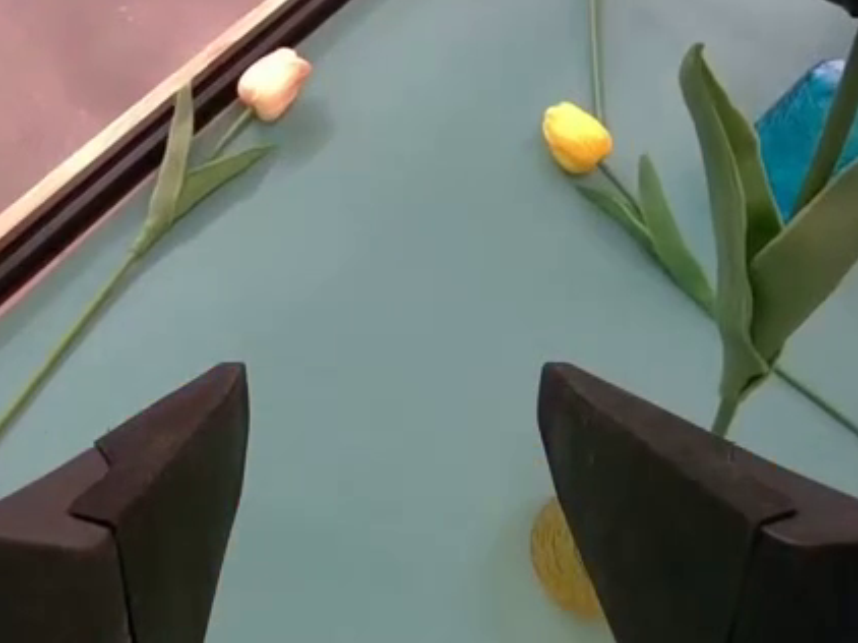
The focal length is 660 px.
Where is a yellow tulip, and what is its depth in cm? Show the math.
Pixel: (578, 141)
Endpoints: (547, 111), (599, 163)
Apparent size = √((599 − 547)² + (163 − 111)²) = 74 px
Actual size ≈ 4.6 cm
Depth = focal length × actual size / apparent size = 660 × 4.6 / 74 = 41.0 cm
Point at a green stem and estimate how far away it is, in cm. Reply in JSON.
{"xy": [104, 296], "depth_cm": 36.7}
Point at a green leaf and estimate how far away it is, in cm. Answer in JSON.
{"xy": [806, 263], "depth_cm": 13.3}
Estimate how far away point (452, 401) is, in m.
0.358
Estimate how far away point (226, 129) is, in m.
0.419
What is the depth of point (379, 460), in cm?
34.3
